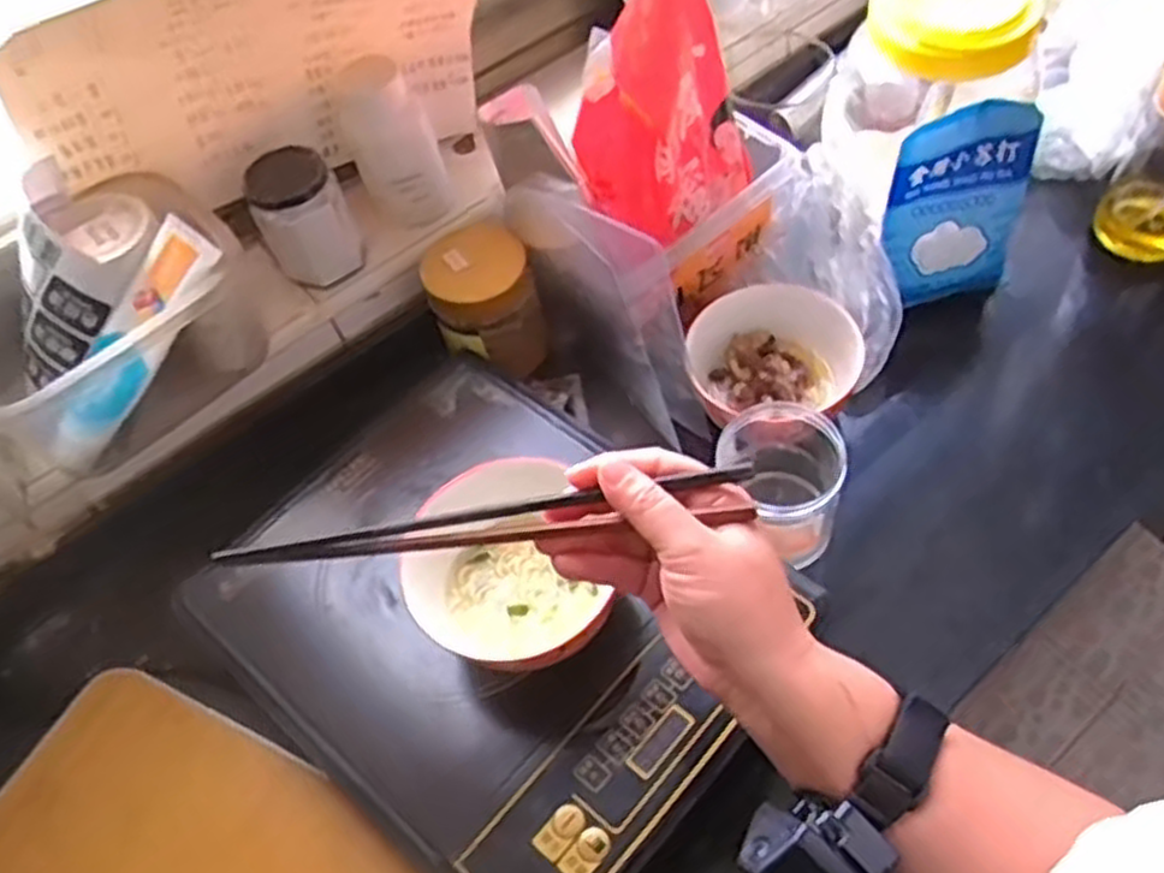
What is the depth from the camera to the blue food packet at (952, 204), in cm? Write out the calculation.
Edges: (978, 102), (931, 302)
True size across the view ≈ 15.6 cm
Size in pixels = √((978 − 931)² + (302 − 102)²) = 205 px
Focal length ≈ 910 px
Distance = focal length × true size ÷ size in pixels = 910 × 15.6 ÷ 205 = 69.2 cm
